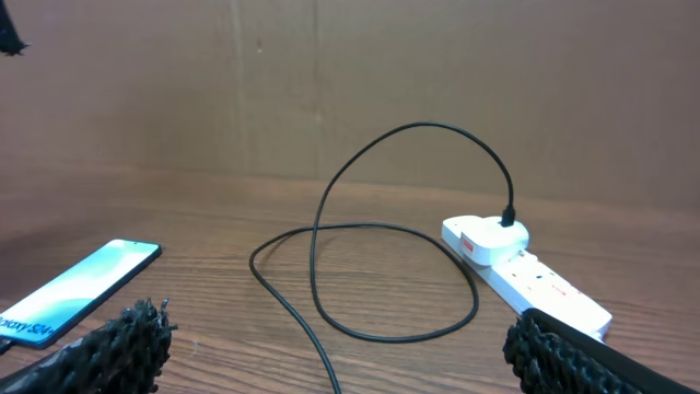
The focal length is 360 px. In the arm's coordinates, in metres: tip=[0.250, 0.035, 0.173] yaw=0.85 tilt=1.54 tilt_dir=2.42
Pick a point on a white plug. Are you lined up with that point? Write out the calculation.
White plug: pixel (489, 245)
Where the gripper would land if lowered vertically: below the picture
Gap right in the picture ≈ 0.148 m
Gap up in the picture ≈ 0.242 m
Picture right, in the arm's axes = (cos(yaw), sin(yaw)) = (cos(0.85), sin(0.85)) = (0.660, 0.751)
Picture up, in the arm's axes = (-sin(yaw), cos(yaw)) = (-0.751, 0.660)
Move = gap right × picture right + gap up × picture up = 0.148 × (0.660, 0.751) + 0.242 × (-0.751, 0.660) = (-0.084, 0.271) m
Goal = tip + move = (0.250, 0.035) + (-0.084, 0.271) = (0.166, 0.306) m
Distance to move = √((-0.084)² + 0.271²) = 0.284 m
Lined up (within 0.02 m)? 0.284 ≥ 0.02, so no
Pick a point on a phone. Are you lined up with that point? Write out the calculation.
Phone: pixel (45, 315)
Where the gripper would land if lowered vertically: below the picture
Gap right in the picture ≈ -0.289 m
Gap up in the picture ≈ 0.179 m
Picture right, in the arm's axes = (cos(yaw), sin(yaw)) = (cos(0.85), sin(0.85)) = (0.660, 0.751)
Picture up, in the arm's axes = (-sin(yaw), cos(yaw)) = (-0.751, 0.660)
Move = gap right × picture right + gap up × picture up = -0.289 × (0.660, 0.751) + 0.179 × (-0.751, 0.660) = (-0.325, -0.099) m
Goal = tip + move = (0.250, 0.035) + (-0.325, -0.099) = (-0.075, -0.064) m
Distance to move = √((-0.325)² + (-0.099)²) = 0.340 m
Lined up (within 0.02 m)? 0.340 ≥ 0.02, so no
